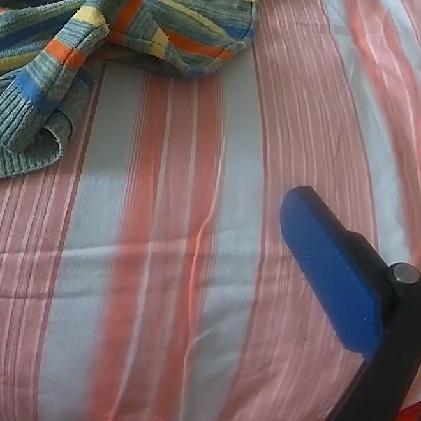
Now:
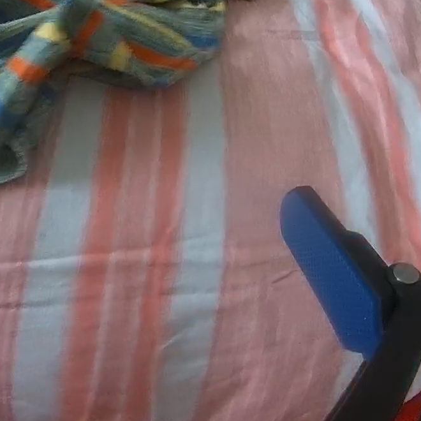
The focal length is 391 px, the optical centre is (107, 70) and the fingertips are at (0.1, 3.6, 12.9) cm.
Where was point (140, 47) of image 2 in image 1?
[176, 35]
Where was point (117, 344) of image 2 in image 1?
[150, 337]
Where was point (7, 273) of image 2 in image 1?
[40, 263]
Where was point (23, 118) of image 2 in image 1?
[60, 103]
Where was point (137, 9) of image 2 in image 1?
out of view
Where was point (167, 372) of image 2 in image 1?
[199, 365]
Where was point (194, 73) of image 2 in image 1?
[229, 63]
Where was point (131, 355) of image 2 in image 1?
[165, 349]
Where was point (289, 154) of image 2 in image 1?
[321, 148]
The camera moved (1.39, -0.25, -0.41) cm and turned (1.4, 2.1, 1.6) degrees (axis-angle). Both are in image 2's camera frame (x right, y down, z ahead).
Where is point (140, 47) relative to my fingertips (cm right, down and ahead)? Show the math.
Match in image 1: (176, 35)
Lens distortion: too large to triangulate
Depth by eye ≈ 25.5 cm
Right of the camera = (x − centre x) × depth ÷ focal length = (140 − 107) × 25.5 ÷ 391 = 2.2 cm
Down from the camera = (y − centre y) × depth ÷ focal length = (47 − 70) × 25.5 ÷ 391 = -1.5 cm
From the fingertips = (right, down, depth) − fingertips = (2.2, -1.5, 25.5) − (0.1, 3.6, 12.9) = (2.1, -5.1, 12.6) cm
Between the fingers? no
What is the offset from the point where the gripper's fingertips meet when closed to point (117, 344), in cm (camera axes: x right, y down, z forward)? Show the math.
Match in image 1: (150, 337)
Lens distortion: too large to triangulate
Depth by eye ≈ 15.5 cm
Right of the camera ≈ 0.4 cm
Down from the camera ≈ 13.3 cm
From the fingertips = (right, down, depth) − fingertips = (0.4, 13.3, 15.5) − (0.1, 3.6, 12.9) = (0.3, 9.7, 2.6) cm
Between the fingers? no
